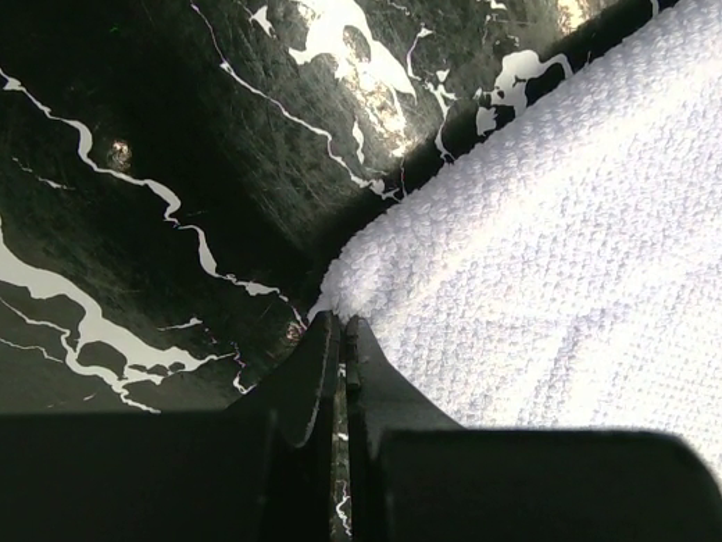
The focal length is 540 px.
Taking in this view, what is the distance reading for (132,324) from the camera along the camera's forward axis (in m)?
0.146

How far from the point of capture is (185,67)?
11.9cm

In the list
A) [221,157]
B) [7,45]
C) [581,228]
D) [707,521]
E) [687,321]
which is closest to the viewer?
[707,521]

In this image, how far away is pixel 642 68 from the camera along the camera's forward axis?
0.143 meters

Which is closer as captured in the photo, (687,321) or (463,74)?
(463,74)

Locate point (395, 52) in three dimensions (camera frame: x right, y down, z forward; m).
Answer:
(0.008, -0.053, 0.130)

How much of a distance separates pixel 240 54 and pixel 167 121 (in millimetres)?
23

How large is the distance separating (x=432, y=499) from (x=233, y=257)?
120 millimetres

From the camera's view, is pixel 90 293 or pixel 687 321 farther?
pixel 687 321

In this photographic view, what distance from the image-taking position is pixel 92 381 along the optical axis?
0.151 metres

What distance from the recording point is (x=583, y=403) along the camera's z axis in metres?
0.202

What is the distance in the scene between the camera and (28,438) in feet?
0.110

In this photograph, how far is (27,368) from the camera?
14.4 cm

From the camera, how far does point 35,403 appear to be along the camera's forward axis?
150 millimetres

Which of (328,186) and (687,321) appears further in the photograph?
(687,321)

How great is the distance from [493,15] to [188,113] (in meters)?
0.078

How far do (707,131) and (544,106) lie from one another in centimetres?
5.4

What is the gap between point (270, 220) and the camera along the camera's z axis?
14.3 centimetres

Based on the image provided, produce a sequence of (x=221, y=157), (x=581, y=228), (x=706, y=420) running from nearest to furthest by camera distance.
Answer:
1. (x=221, y=157)
2. (x=581, y=228)
3. (x=706, y=420)

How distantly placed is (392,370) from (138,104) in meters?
0.081

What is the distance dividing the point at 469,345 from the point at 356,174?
0.069 meters

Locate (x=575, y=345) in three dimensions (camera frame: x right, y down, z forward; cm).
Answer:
(7.3, 2.5, 18.7)

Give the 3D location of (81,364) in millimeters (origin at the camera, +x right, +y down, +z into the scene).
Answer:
(-77, 26, 148)
